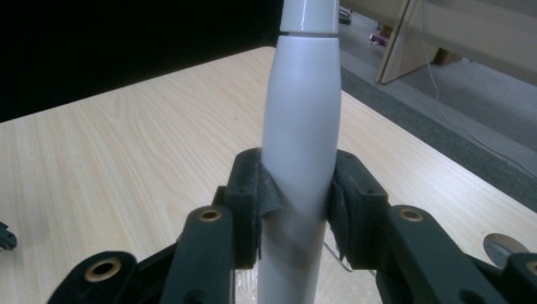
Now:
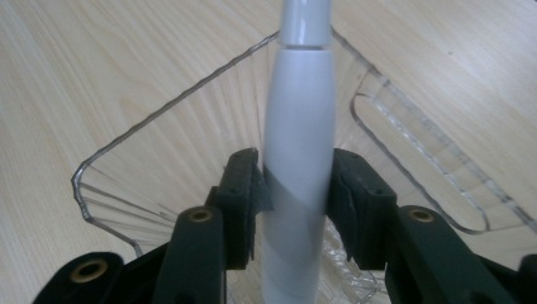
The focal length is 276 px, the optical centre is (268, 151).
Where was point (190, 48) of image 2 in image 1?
[215, 173]
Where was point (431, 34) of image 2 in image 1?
[372, 171]
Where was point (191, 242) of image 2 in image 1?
on the gripper
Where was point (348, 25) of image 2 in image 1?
hidden
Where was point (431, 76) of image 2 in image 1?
hidden
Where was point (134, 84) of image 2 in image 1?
[177, 194]
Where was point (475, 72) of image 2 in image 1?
[402, 197]
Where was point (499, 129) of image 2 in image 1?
hidden
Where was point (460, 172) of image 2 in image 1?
hidden
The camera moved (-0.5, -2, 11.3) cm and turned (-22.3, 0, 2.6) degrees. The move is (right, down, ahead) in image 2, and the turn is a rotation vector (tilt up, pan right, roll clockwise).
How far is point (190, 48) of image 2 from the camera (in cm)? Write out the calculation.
In image 1: (215, 173)
Lens distortion: small
Corrected for the turn = (215, 173) rotated by (22.3, 0, -2.6) degrees = (211, 65)
Parallax in x = 211 − 190 = 21 px
Pixels from centre = 211 − 268 = -57 px
Depth = (focal length × move right − pixels from centre × move ahead) ÷ parallax = (276 × (-0.5) − (-57) × 11.3) ÷ 21 = (-138 − (-644.1)) ÷ 21 = 506.1 ÷ 21 = 24.1 cm
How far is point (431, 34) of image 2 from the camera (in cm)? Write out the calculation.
In image 1: (372, 171)
Lens distortion: small
Corrected for the turn = (372, 171) rotated by (22.3, 0, -2.6) degrees = (376, 55)
Parallax in x = 376 − 431 = -55 px
Pixels from centre = 376 − 268 = 108 px
Depth = (focal length × move right − pixels from centre × move ahead) ÷ parallax = (276 × (-0.5) − 108 × 11.3) ÷ (-55) = (-138 − 1220.4) ÷ (-55) = -1358.4 ÷ (-55) = 24.7 cm
